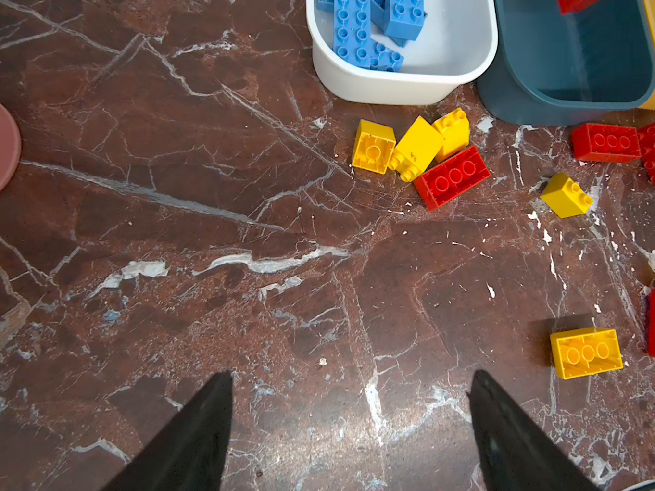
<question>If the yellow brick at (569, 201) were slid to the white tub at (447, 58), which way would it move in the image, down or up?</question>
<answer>up</answer>
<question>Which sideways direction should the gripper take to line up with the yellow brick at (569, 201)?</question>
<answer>right</answer>
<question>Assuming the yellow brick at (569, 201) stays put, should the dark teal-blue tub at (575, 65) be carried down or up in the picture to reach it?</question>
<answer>down</answer>
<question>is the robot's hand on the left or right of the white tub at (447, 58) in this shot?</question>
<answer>left</answer>
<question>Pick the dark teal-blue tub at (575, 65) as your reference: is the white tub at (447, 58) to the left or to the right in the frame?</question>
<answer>left</answer>
